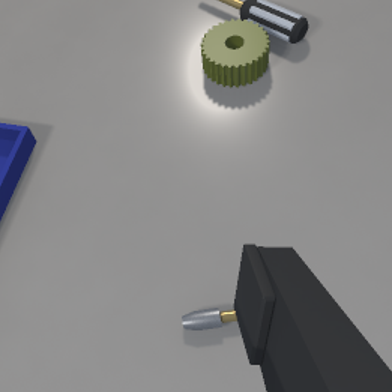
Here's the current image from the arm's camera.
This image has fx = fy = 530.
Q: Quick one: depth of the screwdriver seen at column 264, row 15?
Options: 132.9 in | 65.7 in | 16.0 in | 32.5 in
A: 16.0 in
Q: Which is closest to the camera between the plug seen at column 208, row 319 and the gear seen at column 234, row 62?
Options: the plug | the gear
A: the plug
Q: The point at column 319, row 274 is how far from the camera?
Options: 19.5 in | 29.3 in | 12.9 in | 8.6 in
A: 12.9 in
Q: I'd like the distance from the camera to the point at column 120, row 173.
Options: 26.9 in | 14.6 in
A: 14.6 in
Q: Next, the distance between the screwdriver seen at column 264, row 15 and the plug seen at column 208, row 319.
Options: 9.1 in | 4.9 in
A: 9.1 in
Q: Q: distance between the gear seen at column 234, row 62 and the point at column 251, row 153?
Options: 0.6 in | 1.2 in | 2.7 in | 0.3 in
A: 2.7 in
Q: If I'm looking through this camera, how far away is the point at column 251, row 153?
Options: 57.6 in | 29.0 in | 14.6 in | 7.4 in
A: 14.6 in
